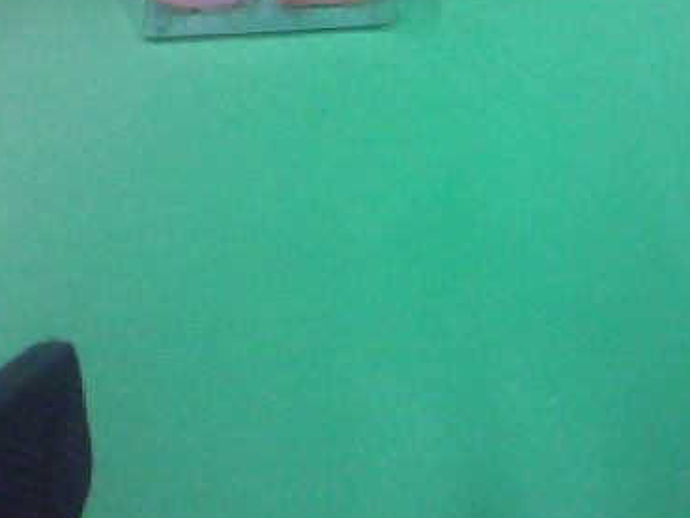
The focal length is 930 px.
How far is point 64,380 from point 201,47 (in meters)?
0.331

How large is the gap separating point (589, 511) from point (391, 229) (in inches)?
4.99

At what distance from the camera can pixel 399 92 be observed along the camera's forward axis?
0.408 m

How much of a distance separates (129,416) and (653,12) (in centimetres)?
28.8

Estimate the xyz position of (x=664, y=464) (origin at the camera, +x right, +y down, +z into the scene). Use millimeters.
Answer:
(109, 70, 326)

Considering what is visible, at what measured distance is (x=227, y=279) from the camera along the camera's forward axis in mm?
370

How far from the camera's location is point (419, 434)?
0.337 metres

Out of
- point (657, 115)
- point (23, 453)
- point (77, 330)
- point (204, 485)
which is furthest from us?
point (657, 115)

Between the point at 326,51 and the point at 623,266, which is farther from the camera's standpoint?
the point at 326,51

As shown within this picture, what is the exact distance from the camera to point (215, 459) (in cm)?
33.8

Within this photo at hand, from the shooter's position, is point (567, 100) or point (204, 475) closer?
point (204, 475)

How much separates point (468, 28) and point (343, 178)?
3.92 inches

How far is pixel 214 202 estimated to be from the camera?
387 mm

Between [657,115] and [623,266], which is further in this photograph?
[657,115]

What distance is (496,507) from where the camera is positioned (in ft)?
1.062

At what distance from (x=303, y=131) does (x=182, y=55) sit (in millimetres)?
72

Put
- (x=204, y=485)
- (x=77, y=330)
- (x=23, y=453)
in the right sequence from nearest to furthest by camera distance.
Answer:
(x=23, y=453), (x=204, y=485), (x=77, y=330)

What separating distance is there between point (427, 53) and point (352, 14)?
4.0cm

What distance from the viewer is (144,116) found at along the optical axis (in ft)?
1.343

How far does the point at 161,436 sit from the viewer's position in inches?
13.49

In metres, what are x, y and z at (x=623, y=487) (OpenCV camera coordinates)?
(0.094, 0.076, 0.324)

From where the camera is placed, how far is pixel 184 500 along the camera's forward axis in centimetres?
33.2

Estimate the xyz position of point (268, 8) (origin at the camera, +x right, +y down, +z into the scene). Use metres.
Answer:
(-0.036, -0.116, 0.426)
